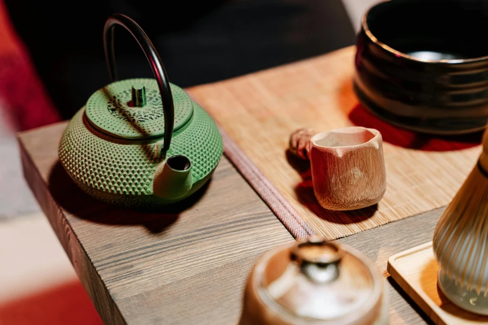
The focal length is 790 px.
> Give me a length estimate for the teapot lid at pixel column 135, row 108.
approximately 9.8 centimeters
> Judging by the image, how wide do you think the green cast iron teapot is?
approximately 13.7 centimeters
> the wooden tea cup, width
approximately 7.4 centimeters
